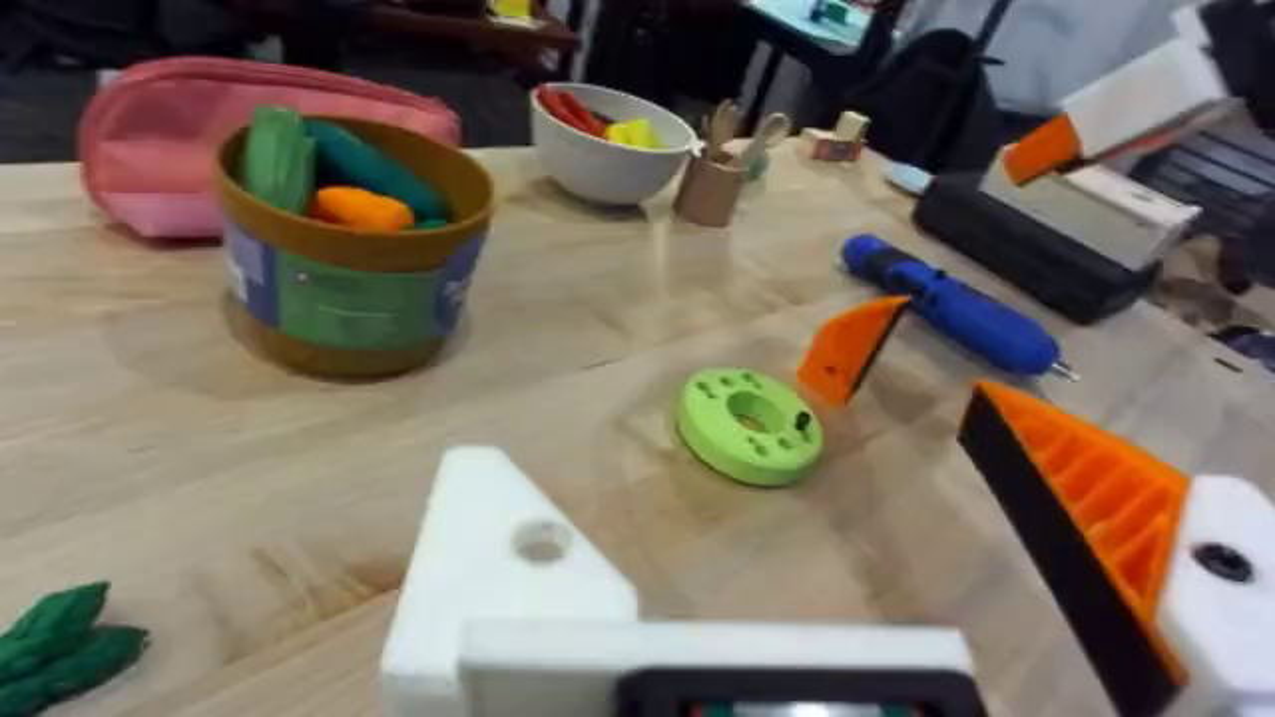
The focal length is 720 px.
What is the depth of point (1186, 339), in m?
0.801
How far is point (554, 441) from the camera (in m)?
0.402
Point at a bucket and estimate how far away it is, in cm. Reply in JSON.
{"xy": [347, 305], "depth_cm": 35.8}
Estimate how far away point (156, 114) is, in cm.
42.9
